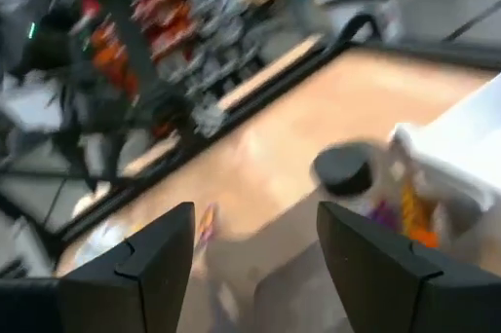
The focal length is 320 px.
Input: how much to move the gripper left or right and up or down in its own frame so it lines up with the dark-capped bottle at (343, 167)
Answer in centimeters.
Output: 7.9 centimeters right and 3.4 centimeters down
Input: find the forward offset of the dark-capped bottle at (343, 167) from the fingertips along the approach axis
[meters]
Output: 0.125 meters
